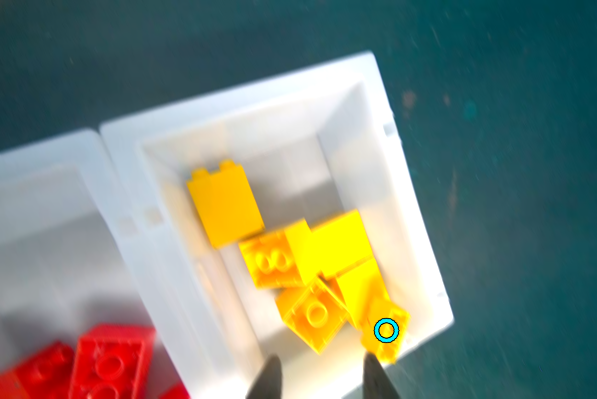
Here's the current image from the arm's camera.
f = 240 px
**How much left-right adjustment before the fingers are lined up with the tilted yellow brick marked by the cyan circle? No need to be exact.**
right by 42 mm

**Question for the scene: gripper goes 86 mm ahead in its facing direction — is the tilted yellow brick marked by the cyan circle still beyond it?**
no

